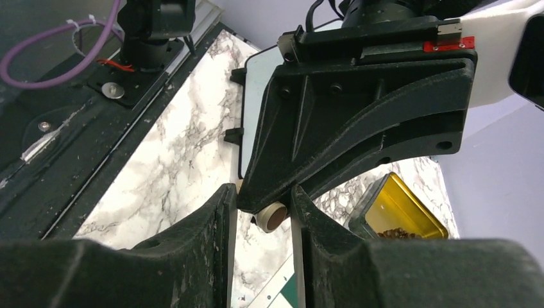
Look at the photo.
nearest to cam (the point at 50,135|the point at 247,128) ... The point at 50,135.
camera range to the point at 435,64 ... 12.1 cm.
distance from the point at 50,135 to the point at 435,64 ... 41.0 cm.
